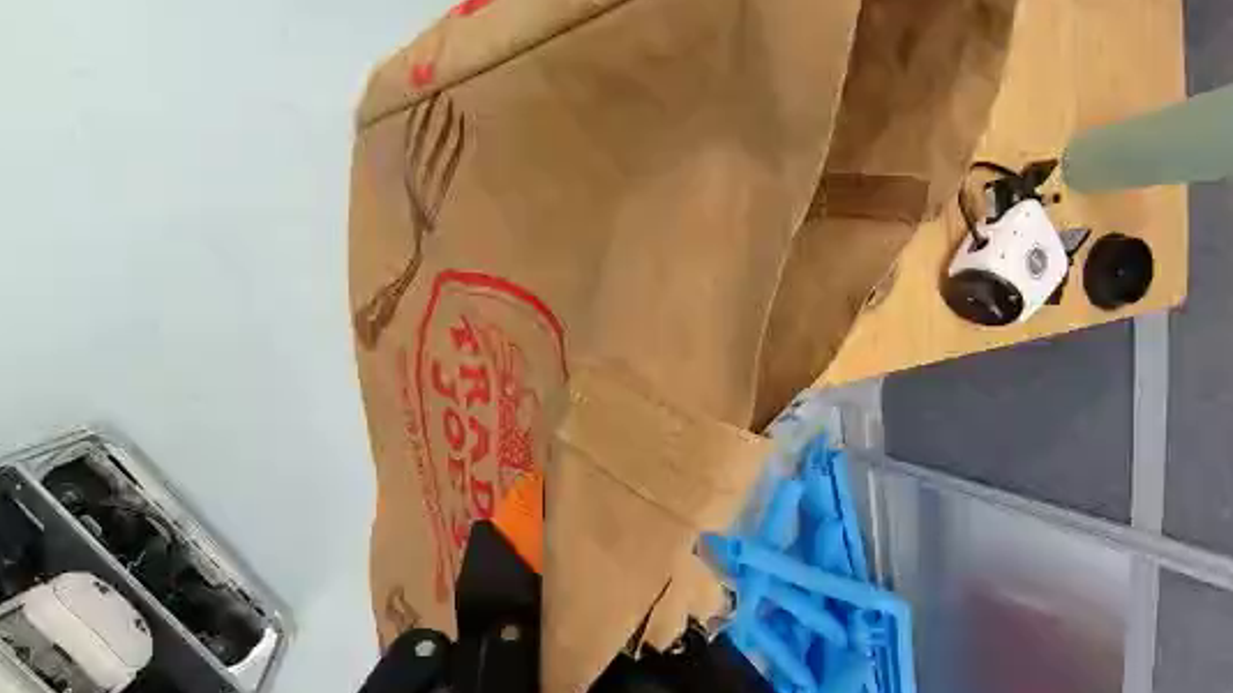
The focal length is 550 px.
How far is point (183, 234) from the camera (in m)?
1.044
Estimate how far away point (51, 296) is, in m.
1.011
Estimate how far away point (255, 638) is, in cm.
109.0
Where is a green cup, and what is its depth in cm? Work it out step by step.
Pixel: (1167, 144)
Edge pixels: (1164, 108), (1175, 184)
Size in the image = sqrt((1175 - 1164)^2 + (184 - 108)^2) = 77 px
Real size: about 7.5 cm
Distance = focal length * real size / size in the image = 550 * 7.5 / 77 = 53.6 cm
